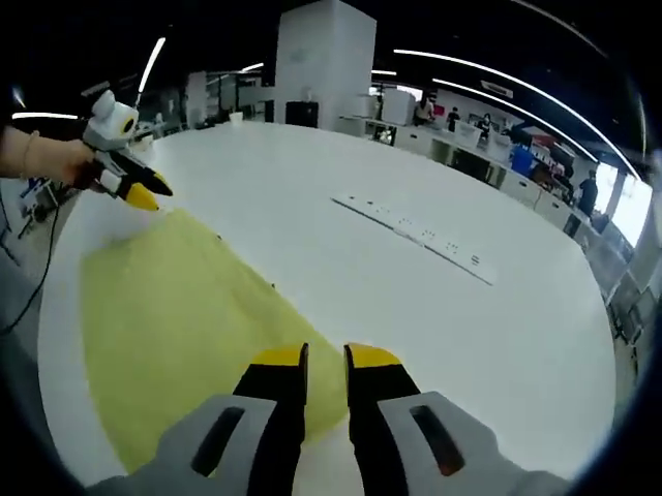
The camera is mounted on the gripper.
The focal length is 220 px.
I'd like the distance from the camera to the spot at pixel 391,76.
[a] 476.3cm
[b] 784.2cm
a
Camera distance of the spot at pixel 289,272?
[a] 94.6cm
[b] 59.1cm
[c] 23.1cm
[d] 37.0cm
c
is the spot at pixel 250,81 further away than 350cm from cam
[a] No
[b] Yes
b
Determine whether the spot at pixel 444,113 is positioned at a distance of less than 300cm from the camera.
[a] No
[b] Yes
a
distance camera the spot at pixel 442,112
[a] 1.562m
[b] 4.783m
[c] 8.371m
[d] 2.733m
b
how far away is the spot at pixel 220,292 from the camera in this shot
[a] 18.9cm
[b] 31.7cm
a
